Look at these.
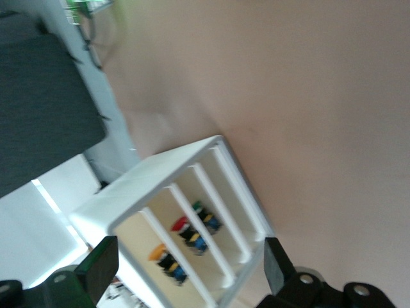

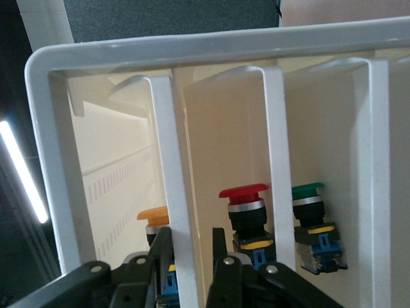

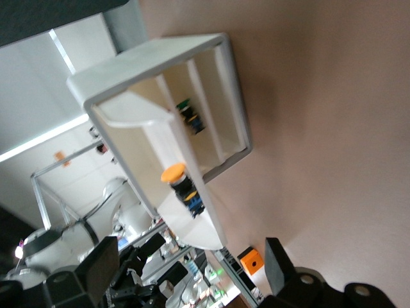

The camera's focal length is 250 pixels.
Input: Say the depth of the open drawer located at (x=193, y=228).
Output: 52.3 cm
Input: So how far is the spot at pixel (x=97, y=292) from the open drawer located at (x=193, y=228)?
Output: 40.7 cm
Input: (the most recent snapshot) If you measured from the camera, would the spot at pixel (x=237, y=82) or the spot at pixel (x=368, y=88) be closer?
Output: The spot at pixel (x=368, y=88)
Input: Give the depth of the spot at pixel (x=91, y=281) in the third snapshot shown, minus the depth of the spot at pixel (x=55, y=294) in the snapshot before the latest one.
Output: 2.3 cm
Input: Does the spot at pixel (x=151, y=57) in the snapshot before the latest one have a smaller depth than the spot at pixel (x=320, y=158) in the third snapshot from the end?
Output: Yes
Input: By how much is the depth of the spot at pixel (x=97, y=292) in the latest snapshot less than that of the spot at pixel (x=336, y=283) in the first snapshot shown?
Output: 42.2 cm
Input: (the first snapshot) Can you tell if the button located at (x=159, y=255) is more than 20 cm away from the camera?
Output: Yes
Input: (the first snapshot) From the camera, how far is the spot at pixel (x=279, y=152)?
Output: 45.4 cm
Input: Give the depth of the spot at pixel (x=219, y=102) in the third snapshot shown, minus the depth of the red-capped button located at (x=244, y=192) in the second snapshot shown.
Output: 38.0 cm
